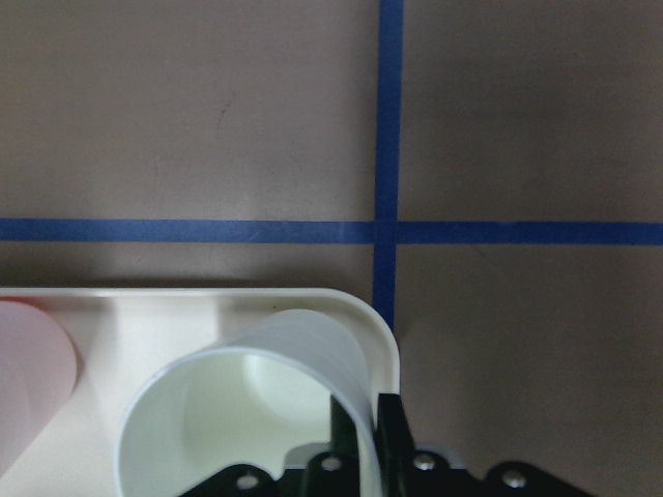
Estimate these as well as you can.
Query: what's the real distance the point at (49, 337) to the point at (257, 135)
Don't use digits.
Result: Twelve centimetres
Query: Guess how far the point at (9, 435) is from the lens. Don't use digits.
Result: Sixteen centimetres
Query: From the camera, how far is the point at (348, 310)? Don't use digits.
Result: Twenty-one centimetres
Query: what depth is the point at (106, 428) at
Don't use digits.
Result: Twenty-two centimetres
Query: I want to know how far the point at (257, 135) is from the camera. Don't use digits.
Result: Twenty-one centimetres
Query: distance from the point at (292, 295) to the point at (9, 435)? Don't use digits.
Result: Eleven centimetres
